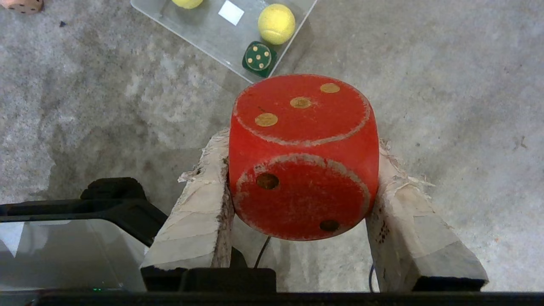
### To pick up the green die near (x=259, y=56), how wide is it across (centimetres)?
5.6 centimetres

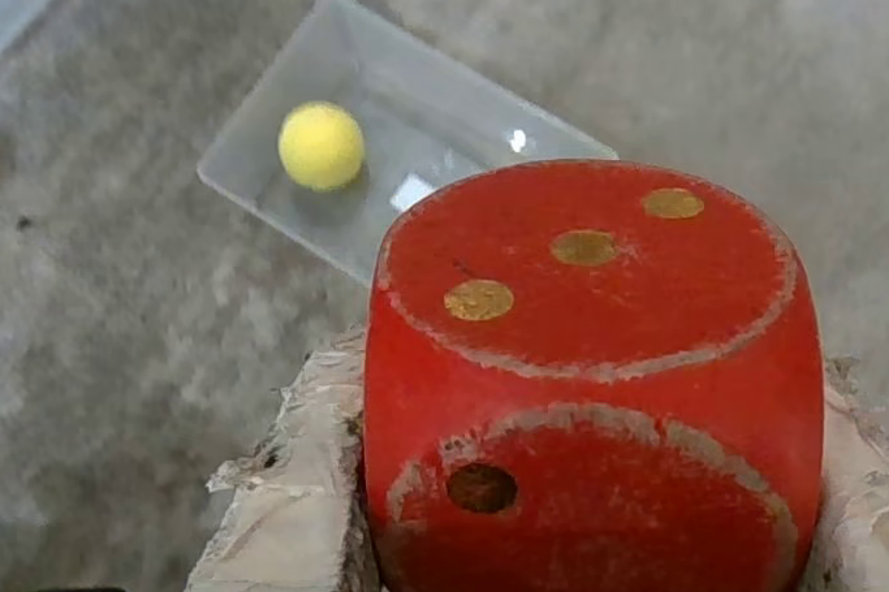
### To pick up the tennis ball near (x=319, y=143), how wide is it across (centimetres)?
6.6 centimetres

